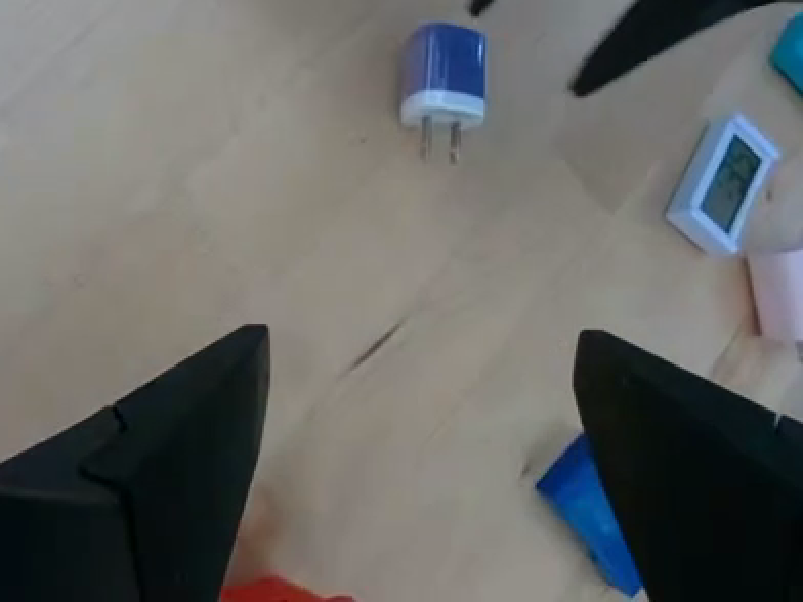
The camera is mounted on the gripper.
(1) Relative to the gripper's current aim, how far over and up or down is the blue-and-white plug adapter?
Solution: Right by 2.3 cm / up by 3.9 cm
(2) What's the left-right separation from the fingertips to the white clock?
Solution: Right by 17.5 cm
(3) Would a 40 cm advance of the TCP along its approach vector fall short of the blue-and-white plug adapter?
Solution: Nope
